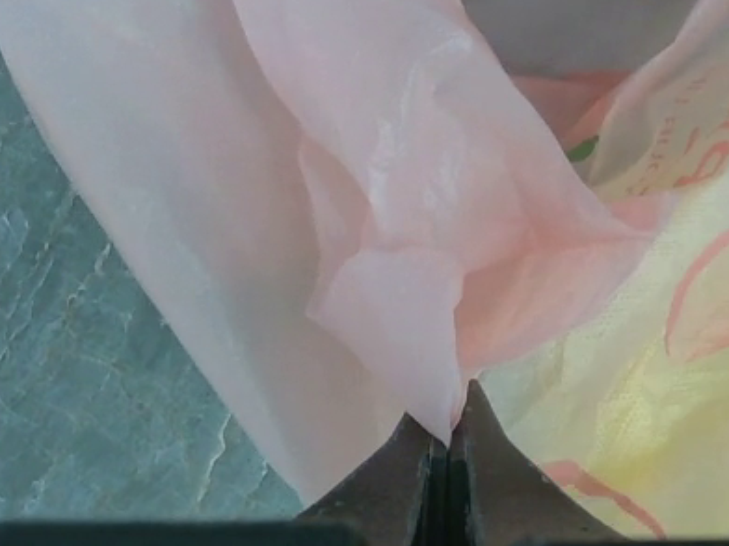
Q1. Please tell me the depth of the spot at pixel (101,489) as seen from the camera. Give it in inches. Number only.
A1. 12.6

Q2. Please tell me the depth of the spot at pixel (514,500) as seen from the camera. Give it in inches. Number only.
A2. 3.3

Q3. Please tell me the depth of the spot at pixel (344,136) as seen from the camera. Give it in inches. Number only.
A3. 5.6

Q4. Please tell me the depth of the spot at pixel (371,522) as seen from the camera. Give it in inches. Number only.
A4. 3.1

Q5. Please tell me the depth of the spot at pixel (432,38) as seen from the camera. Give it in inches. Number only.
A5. 5.7

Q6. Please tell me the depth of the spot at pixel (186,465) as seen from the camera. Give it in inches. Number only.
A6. 12.5

